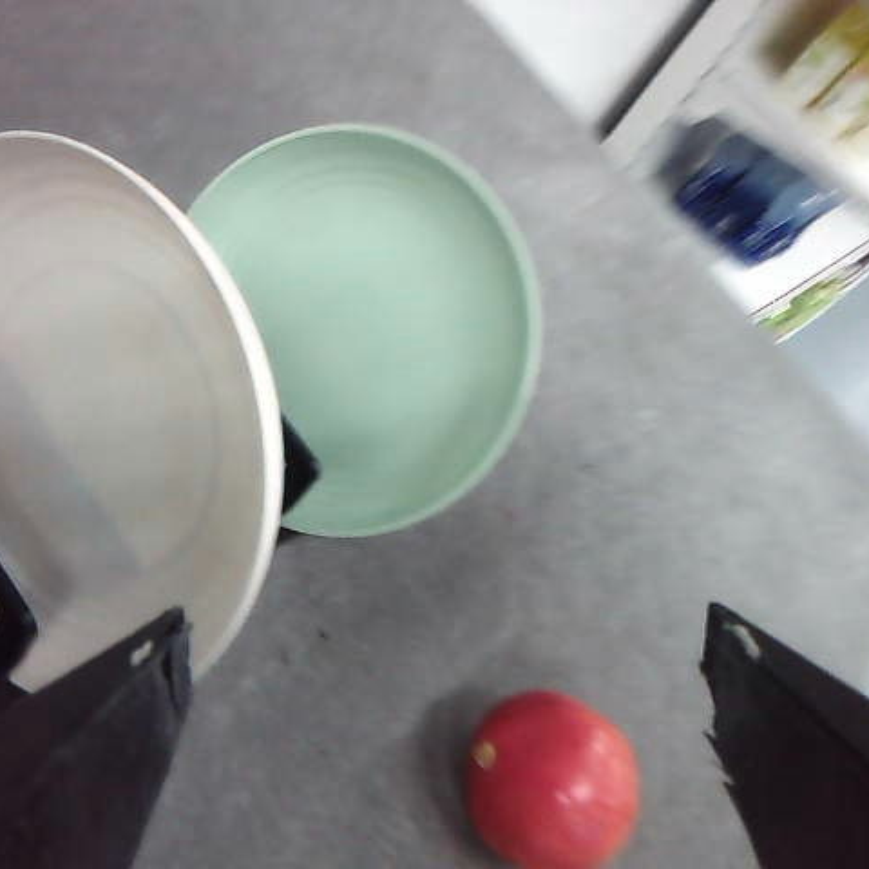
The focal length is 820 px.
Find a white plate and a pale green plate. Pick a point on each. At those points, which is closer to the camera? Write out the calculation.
White plate: pixel (60, 335), depth: about 32.3 cm
Pale green plate: pixel (379, 263), depth: about 43.1 cm
Comparison: 32.3 < 43.1
Answer: white plate
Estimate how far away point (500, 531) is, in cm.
52.6
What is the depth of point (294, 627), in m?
0.421
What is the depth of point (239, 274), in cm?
44.4
